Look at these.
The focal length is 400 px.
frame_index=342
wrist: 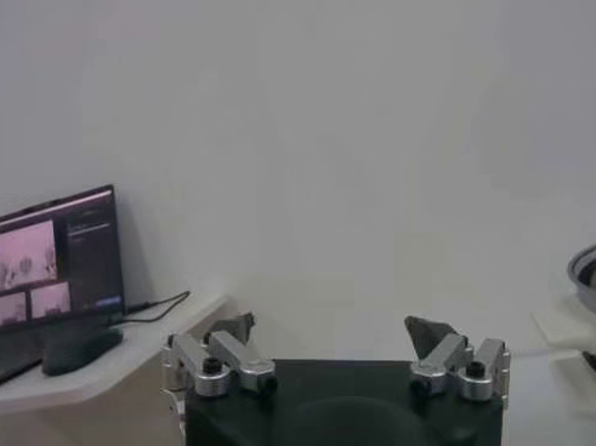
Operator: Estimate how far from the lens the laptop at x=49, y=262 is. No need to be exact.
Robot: ~81 centimetres
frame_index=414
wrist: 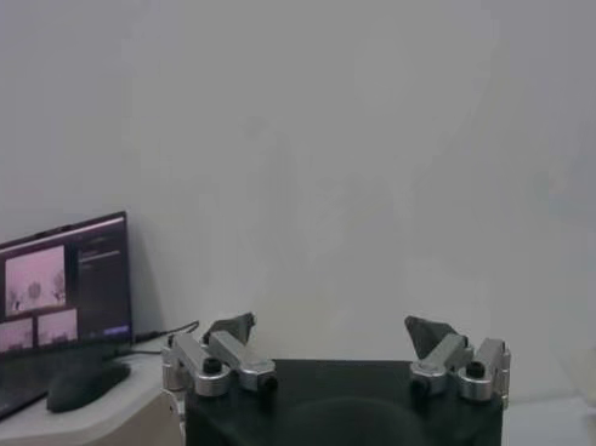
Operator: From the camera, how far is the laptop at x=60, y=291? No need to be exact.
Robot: ~80 centimetres
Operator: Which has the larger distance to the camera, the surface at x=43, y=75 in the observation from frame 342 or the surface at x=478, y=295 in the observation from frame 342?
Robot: the surface at x=43, y=75 in the observation from frame 342
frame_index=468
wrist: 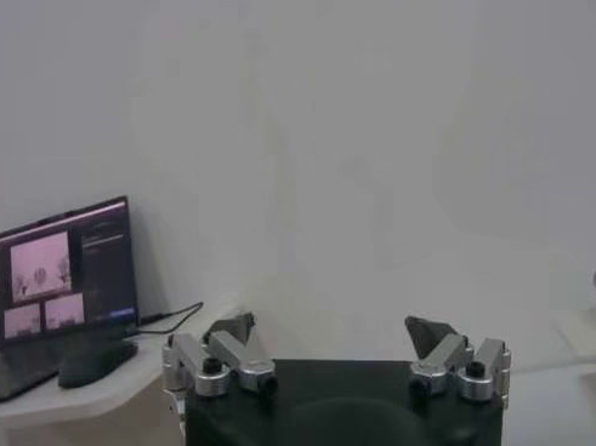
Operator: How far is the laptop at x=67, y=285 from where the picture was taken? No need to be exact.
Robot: ~81 centimetres
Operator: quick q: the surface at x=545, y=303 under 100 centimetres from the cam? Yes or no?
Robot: yes
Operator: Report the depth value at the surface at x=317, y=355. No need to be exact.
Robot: ~72 centimetres
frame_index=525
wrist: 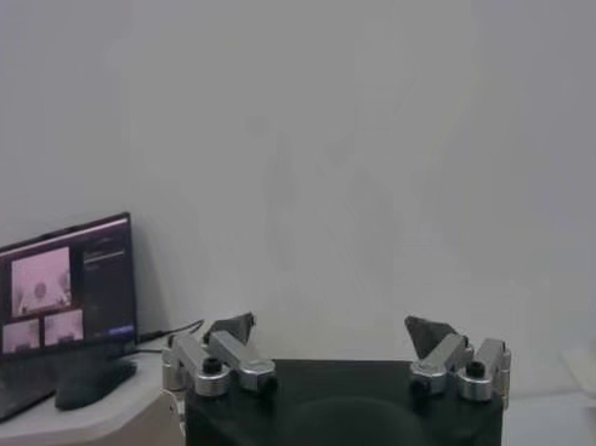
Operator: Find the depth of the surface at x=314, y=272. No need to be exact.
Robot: ~70 centimetres
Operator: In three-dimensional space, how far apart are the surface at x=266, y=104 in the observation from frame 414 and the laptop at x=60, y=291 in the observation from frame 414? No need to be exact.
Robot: ~54 centimetres
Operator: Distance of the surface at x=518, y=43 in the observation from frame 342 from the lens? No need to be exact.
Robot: ~59 centimetres
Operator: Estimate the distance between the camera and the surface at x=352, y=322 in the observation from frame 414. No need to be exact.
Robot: ~68 centimetres
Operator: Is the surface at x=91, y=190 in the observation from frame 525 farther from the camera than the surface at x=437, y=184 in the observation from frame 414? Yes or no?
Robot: yes
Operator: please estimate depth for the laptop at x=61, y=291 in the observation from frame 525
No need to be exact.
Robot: ~81 centimetres
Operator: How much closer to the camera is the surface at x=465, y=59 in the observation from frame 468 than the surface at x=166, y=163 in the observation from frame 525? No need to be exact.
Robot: 17 centimetres
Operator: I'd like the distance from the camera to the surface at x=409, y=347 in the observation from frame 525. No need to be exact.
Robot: ~67 centimetres
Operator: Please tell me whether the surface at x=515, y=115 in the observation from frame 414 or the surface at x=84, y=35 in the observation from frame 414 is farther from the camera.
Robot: the surface at x=84, y=35 in the observation from frame 414
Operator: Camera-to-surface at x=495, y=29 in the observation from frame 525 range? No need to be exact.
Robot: ~60 centimetres
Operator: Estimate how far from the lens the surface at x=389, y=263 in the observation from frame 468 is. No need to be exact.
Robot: ~67 centimetres
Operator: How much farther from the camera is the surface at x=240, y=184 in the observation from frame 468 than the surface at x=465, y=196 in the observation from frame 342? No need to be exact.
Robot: 10 centimetres
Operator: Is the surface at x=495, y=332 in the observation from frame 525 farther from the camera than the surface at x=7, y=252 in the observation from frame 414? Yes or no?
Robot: no
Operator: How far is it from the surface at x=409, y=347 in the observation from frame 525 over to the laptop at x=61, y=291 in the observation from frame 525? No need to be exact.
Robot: ~68 centimetres
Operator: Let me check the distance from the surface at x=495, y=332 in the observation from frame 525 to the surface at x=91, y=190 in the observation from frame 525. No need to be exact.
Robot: ~81 centimetres
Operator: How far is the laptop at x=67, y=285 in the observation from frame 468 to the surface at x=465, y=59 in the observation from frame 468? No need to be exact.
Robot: ~84 centimetres
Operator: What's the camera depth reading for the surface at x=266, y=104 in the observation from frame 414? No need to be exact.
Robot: ~71 centimetres
